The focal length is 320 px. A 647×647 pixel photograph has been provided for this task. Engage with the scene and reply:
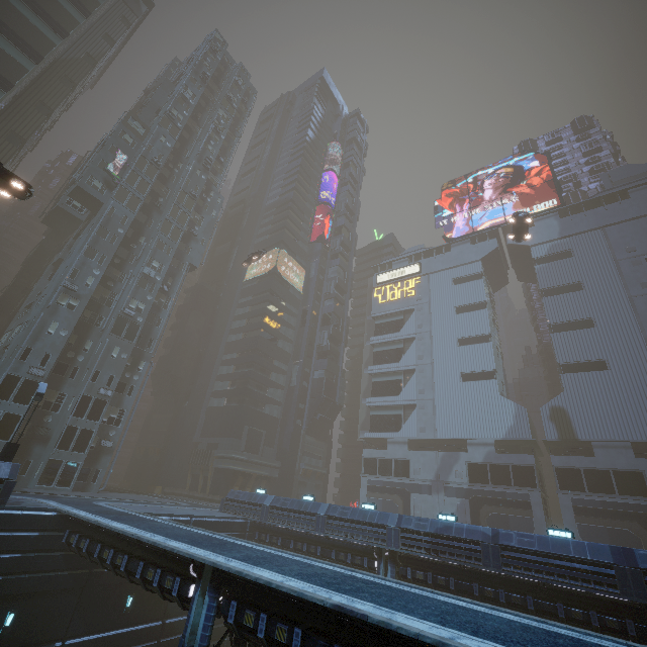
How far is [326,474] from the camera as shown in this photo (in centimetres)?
5847

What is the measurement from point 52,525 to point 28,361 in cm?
1789

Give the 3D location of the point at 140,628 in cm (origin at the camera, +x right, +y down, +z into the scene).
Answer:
(-1165, 1936, 2055)

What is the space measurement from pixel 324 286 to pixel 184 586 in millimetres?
60453

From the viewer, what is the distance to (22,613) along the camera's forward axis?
1666 cm

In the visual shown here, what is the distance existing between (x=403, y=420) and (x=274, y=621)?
1790 inches

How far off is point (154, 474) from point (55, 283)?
3081 centimetres

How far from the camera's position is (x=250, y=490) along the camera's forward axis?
155 feet

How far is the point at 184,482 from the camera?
49312 millimetres

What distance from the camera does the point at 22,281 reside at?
42.8 metres

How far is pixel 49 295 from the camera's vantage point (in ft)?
104

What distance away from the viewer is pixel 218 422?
51.0 metres

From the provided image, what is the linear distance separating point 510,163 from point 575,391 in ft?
150

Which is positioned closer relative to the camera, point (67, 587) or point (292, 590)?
point (292, 590)

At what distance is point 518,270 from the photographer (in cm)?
6062

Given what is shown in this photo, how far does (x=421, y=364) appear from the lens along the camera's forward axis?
54344 millimetres

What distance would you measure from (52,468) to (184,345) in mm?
28298

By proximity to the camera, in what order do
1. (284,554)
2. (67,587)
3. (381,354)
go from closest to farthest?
(284,554) < (67,587) < (381,354)

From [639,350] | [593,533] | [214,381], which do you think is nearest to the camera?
[593,533]

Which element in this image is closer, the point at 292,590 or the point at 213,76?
the point at 292,590

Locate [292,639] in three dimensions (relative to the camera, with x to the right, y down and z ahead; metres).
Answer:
(-0.87, 8.90, 9.11)

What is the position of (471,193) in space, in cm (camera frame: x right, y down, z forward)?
(2964, -2600, 6475)

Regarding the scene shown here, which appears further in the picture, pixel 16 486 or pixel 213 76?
pixel 213 76
